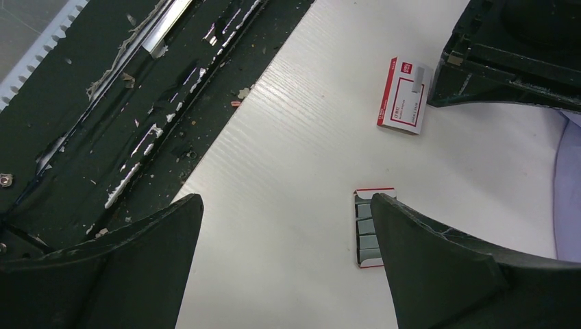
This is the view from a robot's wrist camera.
Please say if the purple cloth at (567, 167) is on the left or right of the tool.
=> Right
Q: how far are the fingertips from the red-and-white box at (402, 110)? A rough figure will do.
=> 187 millimeters
How much does the wrist need to advance for the fingertips to be even with the purple cloth at (567, 167)? A rough figure will do.
=> 108 millimeters
